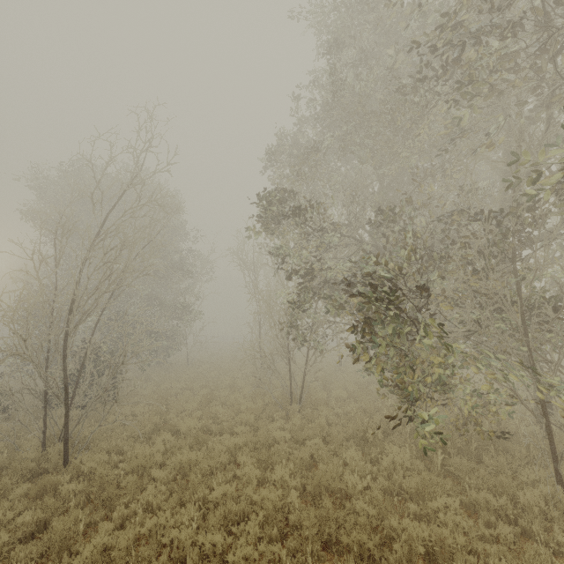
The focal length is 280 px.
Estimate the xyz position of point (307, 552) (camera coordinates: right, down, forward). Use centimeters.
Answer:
(41, 443, 461)

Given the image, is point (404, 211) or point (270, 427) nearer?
point (404, 211)

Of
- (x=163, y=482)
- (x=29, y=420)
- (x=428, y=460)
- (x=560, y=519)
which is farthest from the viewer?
(x=29, y=420)

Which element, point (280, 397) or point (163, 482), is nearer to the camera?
point (163, 482)

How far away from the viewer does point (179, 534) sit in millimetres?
4797

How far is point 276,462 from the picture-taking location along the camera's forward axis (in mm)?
7309

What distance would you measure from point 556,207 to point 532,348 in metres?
3.03

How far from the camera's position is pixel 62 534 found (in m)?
5.04

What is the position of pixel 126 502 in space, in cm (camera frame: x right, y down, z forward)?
(-340, 483, 617)

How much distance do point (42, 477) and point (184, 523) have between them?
207 inches

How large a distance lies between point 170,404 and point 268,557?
31.6 ft

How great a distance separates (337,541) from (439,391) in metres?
3.67

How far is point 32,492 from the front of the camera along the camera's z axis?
615cm

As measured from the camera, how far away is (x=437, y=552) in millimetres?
4359

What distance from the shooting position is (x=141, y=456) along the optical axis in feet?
23.9

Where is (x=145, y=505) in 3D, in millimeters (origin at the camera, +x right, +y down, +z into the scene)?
(-2923, 4796, 6055)

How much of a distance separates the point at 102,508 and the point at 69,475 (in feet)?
4.38

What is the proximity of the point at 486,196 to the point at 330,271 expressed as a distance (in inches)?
207

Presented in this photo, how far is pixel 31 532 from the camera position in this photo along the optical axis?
215 inches

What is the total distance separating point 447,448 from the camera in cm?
679

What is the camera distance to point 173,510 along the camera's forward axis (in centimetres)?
569

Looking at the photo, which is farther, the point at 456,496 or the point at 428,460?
the point at 428,460

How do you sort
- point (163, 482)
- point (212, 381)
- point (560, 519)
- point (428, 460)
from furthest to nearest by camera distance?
point (212, 381) → point (428, 460) → point (163, 482) → point (560, 519)
